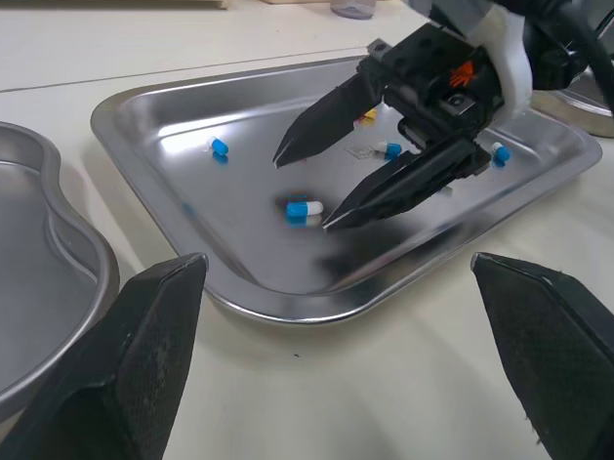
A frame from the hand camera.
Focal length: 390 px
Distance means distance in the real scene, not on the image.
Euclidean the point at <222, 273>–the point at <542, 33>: 16.3 centimetres
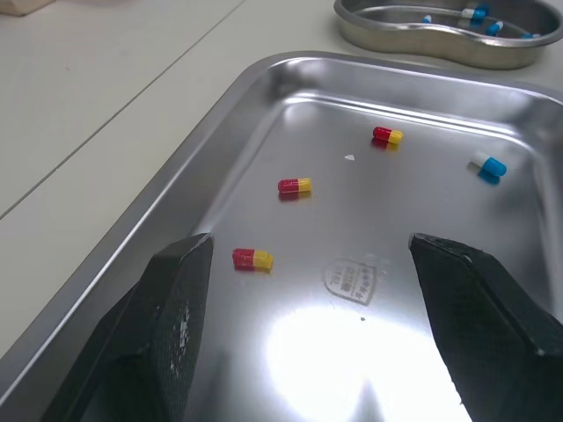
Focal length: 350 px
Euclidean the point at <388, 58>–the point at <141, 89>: 19.1 centimetres
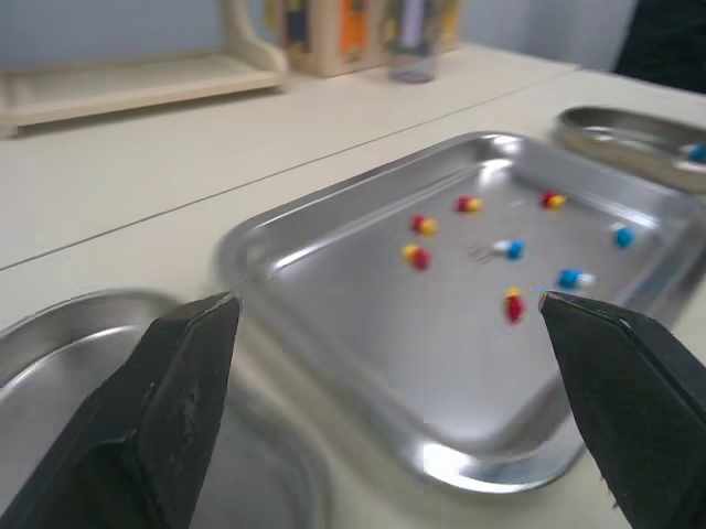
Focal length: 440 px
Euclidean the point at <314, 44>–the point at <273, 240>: 40.9 centimetres
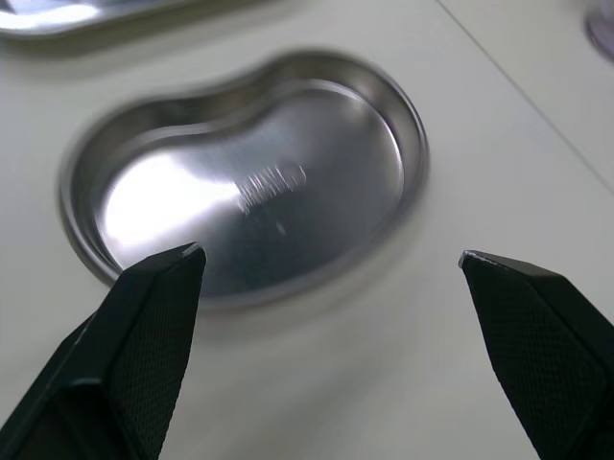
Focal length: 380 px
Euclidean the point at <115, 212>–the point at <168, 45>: 10.4 centimetres
